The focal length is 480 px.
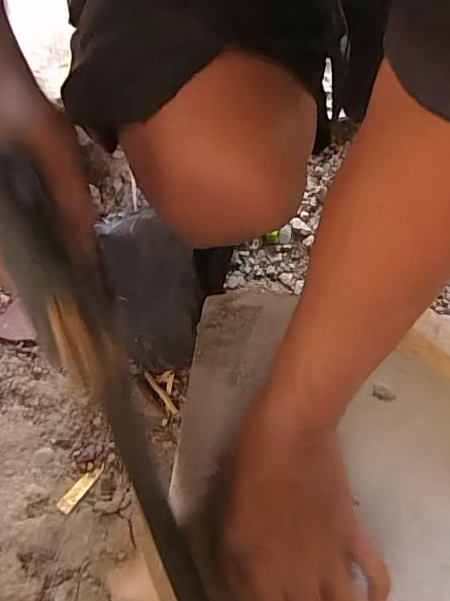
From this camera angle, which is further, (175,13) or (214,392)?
(214,392)

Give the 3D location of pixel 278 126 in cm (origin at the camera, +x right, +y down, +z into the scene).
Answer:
(3.3, -10.4, 28.9)

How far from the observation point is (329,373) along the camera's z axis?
0.25m

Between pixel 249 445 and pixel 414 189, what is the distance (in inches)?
6.66

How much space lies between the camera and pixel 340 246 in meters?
0.22

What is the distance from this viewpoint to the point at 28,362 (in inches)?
22.22

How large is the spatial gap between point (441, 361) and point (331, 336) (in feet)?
0.38

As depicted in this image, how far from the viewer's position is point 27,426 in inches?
21.47

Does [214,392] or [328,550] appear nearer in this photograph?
[328,550]

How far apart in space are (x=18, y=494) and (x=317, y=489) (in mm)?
369

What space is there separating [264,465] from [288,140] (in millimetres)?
196

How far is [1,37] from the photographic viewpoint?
0.29 m

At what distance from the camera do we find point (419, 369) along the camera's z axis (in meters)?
0.32

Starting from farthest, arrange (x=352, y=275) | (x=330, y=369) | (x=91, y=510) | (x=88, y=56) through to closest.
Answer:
(x=91, y=510)
(x=88, y=56)
(x=330, y=369)
(x=352, y=275)

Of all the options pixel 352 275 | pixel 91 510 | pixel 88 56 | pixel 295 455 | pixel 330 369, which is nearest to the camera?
pixel 352 275

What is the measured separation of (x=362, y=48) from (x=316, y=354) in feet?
1.08

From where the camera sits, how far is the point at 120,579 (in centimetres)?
30.3

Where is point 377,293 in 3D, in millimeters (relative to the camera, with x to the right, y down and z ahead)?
(70, -3, 215)

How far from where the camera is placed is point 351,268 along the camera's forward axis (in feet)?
0.70

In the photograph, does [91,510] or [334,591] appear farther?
[91,510]

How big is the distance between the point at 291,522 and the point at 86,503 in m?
0.33

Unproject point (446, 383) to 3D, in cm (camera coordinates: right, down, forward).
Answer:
(14.9, 5.6, 30.9)

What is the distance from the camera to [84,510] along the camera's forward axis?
1.697 ft
